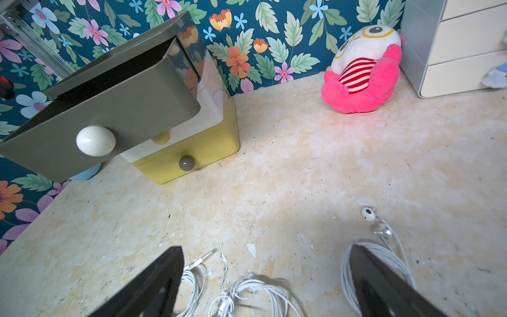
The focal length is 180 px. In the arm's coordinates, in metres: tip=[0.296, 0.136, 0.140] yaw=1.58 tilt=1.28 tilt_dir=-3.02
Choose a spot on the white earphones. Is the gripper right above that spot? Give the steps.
White earphones: pixel (254, 288)
Going straight down, the gripper lands at: (307, 301)
Gap right in the image ≈ -0.057 m
Gap up in the image ≈ 0.014 m
Image right, in the arm's axes = (cos(yaw), sin(yaw)) = (cos(1.58), sin(1.58)) = (-0.009, 1.000)
Image up, in the arm's axes = (-sin(yaw), cos(yaw)) = (-1.000, -0.009)
Move = gap right · image right + gap up · image up = -0.057 · (-0.009, 1.000) + 0.014 · (-1.000, -0.009) = (-0.013, -0.057) m
New position = tip + move = (0.296, 0.136) + (-0.013, -0.057) = (0.283, 0.079) m
Distance to move = √((-0.013)² + (-0.057)²) = 0.058 m
Lined up (within 0.02 m)? 0.058 ≥ 0.02, so no
